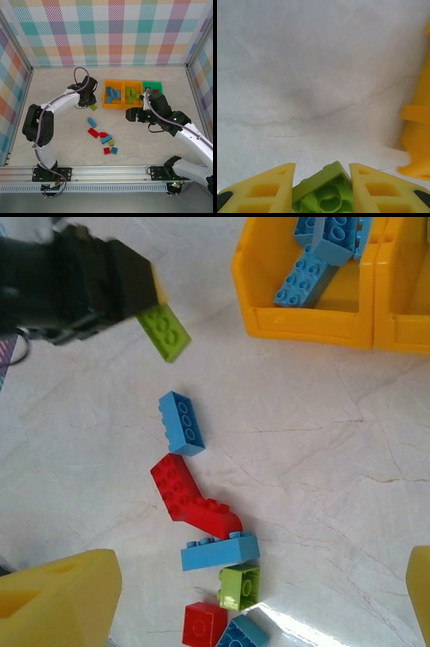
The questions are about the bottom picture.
(1) 60cm forward along the gripper axis — would that still leave it short of the brick @ 163,329? Return a boolean.
Solution: false
(2) Is the brick @ 163,329 left or right of the gripper, and by how much, in cm?
Solution: left 8.8
